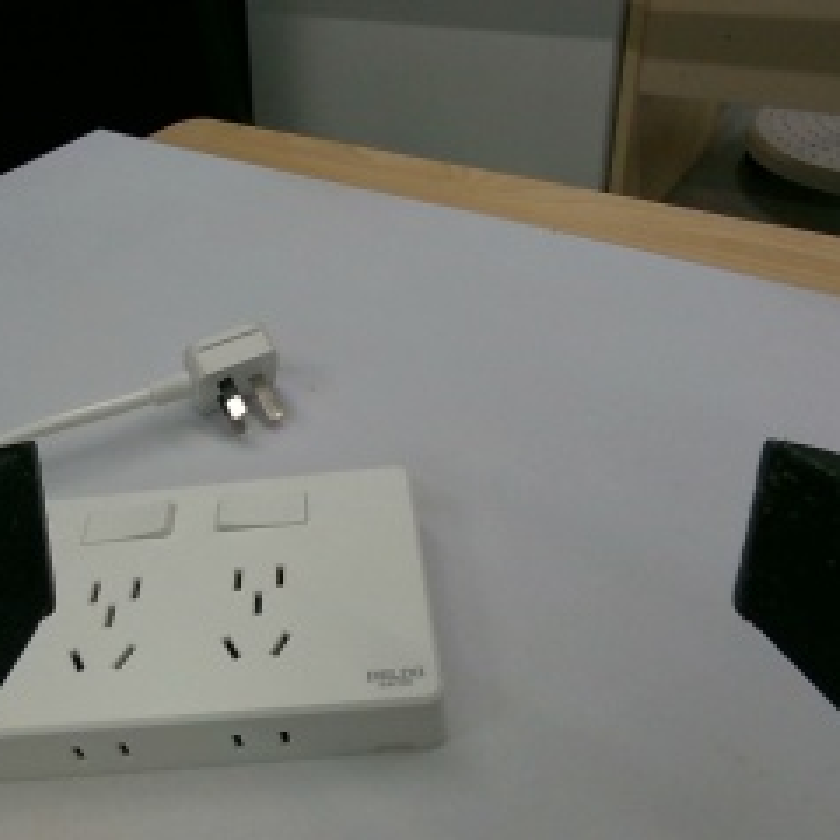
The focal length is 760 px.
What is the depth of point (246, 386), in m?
0.318
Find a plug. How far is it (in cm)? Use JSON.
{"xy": [236, 358], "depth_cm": 30.2}
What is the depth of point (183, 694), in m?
0.200
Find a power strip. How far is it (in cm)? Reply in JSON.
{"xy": [236, 649], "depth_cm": 20.8}
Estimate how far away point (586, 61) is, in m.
1.322
